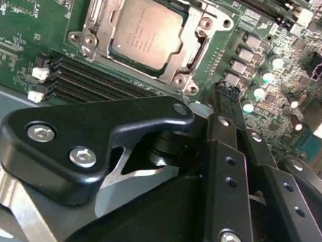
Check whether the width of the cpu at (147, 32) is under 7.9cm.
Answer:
Yes
